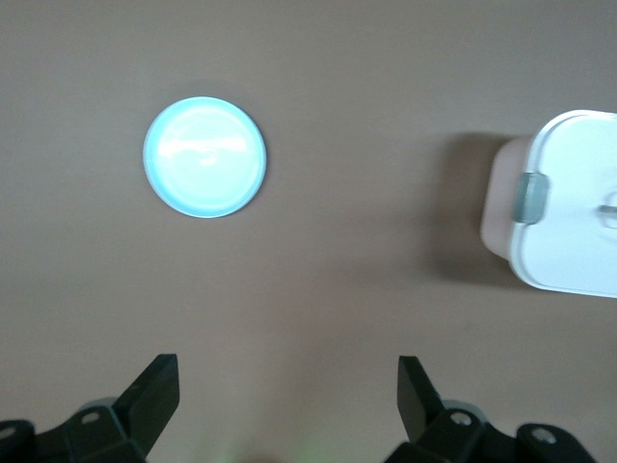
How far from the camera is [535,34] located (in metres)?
0.59

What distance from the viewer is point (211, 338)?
0.65m

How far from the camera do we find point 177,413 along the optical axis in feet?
2.20

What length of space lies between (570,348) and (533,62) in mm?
516

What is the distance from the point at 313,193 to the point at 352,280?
16.3 cm

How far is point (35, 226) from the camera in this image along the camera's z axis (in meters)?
0.60

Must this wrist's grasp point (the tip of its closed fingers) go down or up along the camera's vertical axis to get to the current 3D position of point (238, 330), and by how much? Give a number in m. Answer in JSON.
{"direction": "down", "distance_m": 0.102}

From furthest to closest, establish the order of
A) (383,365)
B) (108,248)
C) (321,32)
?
(383,365) > (108,248) > (321,32)

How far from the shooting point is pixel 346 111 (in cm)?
59.7

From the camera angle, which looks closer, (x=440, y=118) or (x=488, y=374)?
(x=440, y=118)

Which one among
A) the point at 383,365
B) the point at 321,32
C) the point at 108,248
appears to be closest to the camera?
the point at 321,32

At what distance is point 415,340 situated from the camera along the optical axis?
2.203 ft

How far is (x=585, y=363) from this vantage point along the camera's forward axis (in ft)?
2.29

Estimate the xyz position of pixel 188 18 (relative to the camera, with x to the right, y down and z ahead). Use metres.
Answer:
(-0.186, -0.328, 0.561)

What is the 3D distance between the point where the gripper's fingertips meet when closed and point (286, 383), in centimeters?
54.8

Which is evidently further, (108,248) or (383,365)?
(383,365)

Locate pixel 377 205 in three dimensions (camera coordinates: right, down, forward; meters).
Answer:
(0.110, -0.050, 0.626)

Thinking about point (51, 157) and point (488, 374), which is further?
point (488, 374)

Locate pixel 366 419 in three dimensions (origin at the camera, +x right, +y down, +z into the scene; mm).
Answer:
(103, 342, 693)

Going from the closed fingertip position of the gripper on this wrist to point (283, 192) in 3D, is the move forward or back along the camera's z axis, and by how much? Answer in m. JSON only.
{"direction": "forward", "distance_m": 0.449}

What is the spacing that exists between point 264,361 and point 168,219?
0.972ft

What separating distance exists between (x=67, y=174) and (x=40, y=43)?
0.19 m

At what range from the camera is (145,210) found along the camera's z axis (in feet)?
1.99

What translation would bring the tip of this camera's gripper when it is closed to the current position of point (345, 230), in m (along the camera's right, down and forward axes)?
(0.068, -0.072, 0.466)

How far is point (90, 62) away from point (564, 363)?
3.168 feet

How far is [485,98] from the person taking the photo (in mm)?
606

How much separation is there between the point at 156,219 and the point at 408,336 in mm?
478
